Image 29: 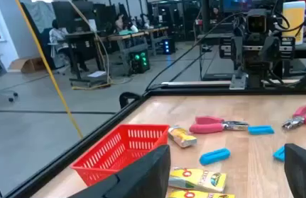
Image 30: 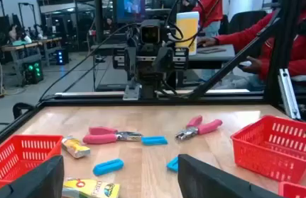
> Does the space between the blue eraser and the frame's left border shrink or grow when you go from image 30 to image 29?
grow
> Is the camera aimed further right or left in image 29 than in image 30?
left
